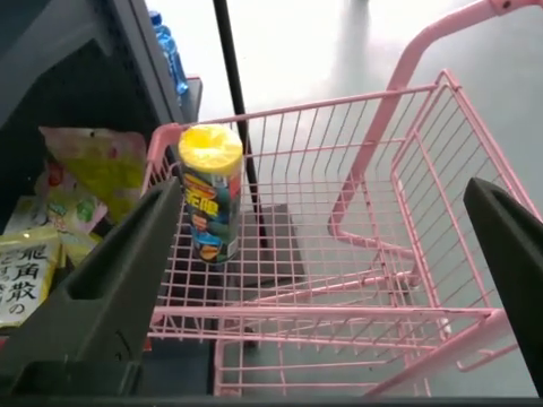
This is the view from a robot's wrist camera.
> Is point 516,35 out past 13 feet from the camera?
No.
> Tell me how far into the scene point 265,61 sits, measured from the camera.
Approx. 6.3 feet.
> Looking at this photo, what's the depth of point 403,29?
Approx. 6.8 feet.
> Length of the straight line joining point 497,51 and point 516,35?
Approx. 0.8 feet.
> point 72,91 vs point 291,61, which is further away
Point 291,61.
> Find the depth of point 497,51.
Approx. 6.2 feet.
> Give the 3D distance separating point 265,61 and point 403,29.
Approx. 2.8 feet.
